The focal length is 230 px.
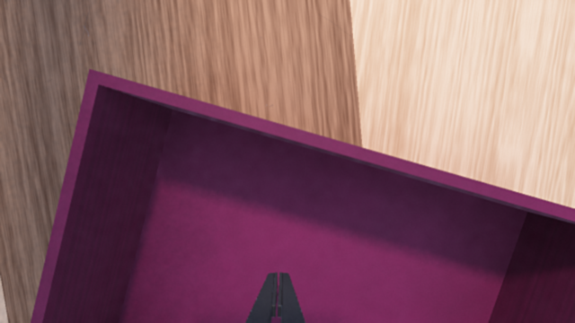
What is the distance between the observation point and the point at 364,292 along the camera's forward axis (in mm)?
122

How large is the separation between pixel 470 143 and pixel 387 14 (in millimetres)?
80

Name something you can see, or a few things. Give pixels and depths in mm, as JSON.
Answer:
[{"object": "tray", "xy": [293, 209], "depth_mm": 120}]

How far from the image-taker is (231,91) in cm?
12.0

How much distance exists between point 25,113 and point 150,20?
8.4cm

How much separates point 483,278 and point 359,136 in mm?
99

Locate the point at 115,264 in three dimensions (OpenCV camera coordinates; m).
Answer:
(-0.081, 0.048, 0.108)

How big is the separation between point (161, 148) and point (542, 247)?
190mm

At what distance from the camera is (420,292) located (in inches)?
4.78

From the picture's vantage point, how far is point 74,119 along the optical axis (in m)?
0.122

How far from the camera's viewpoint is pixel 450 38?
11.9cm

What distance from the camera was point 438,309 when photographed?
0.400ft

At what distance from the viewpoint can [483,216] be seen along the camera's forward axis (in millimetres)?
119

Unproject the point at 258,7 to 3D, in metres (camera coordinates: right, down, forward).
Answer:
(-0.015, -0.079, 0.118)

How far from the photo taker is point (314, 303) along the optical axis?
0.123 metres
